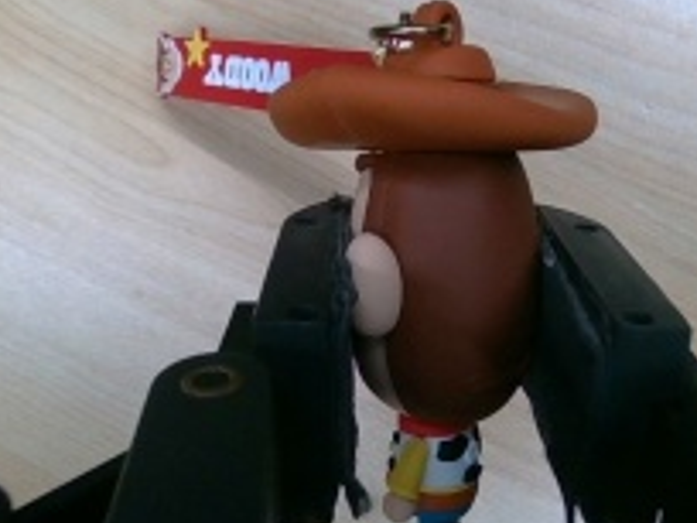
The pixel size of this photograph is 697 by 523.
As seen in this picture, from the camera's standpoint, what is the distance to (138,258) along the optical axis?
22.8 centimetres

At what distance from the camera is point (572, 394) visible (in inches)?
3.27

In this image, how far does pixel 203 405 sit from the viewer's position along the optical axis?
71mm

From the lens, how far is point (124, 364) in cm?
23.1

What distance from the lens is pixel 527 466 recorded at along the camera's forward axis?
22.0cm

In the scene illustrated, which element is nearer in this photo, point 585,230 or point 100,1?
point 585,230

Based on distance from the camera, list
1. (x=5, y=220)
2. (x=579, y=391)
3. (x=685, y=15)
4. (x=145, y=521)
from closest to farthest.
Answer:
(x=145, y=521) → (x=579, y=391) → (x=685, y=15) → (x=5, y=220)

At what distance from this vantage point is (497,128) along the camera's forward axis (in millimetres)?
84

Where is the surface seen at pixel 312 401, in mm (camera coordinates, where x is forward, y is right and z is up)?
(80, -4, -15)

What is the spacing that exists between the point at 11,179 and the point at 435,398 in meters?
0.184

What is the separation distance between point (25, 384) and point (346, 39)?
0.145 meters

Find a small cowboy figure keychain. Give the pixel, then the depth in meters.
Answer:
(442, 292), 0.090 meters

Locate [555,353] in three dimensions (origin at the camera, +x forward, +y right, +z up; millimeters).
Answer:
(90, 25, -11)

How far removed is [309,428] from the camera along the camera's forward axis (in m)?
0.081

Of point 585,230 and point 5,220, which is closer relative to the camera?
point 585,230

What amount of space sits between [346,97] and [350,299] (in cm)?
2.4

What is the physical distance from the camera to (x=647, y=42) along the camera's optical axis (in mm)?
207

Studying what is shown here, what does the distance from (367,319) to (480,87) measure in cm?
3.1
